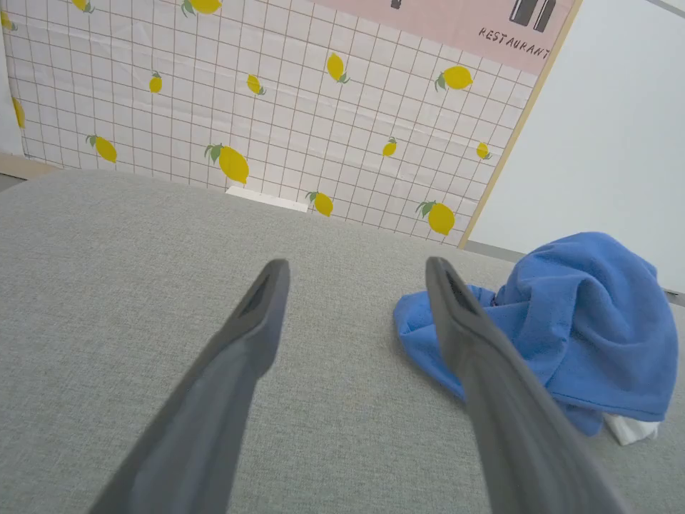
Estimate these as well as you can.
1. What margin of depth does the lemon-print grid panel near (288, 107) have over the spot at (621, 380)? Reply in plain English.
It's 24.1 in deeper.
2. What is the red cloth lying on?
The cloth is blue; it's on a grey surface.
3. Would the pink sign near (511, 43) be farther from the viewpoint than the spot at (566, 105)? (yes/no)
No
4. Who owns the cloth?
The photo can't tell us who owns the cloth.
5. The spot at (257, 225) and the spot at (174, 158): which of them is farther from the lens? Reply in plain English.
I think the spot at (174, 158).
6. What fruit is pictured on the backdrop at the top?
Lemons.
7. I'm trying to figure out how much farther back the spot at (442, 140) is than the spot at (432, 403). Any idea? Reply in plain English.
Looks like 24.6 in.
